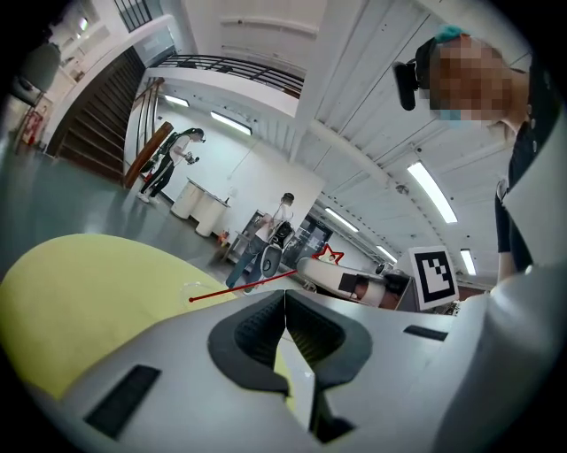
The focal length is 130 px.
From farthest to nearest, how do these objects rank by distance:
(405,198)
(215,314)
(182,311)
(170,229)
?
(405,198), (170,229), (182,311), (215,314)

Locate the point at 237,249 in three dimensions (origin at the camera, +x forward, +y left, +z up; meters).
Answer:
(2.616, 0.914, -0.503)

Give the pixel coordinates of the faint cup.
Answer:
(190,287)

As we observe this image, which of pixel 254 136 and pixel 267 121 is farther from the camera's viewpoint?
pixel 254 136

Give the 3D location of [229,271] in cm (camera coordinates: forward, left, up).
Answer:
(224.0, 95.1, -82.7)

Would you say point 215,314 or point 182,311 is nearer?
point 215,314

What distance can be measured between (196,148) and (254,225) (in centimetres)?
249.7

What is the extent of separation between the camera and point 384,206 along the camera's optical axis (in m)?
2.480

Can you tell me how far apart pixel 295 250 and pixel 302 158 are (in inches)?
119.90

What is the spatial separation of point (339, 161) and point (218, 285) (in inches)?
102.82

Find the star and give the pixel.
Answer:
(330, 257)

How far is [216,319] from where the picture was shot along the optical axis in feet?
0.243

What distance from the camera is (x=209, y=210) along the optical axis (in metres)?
2.225

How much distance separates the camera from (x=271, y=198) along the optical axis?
9.267 ft

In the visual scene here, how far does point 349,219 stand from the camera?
12.086 feet

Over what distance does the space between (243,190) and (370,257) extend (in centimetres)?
490.8

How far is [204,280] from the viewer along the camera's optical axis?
1.378 ft

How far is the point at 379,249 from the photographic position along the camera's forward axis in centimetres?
389.7

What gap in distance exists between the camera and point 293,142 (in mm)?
2261

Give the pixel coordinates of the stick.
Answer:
[244,287]
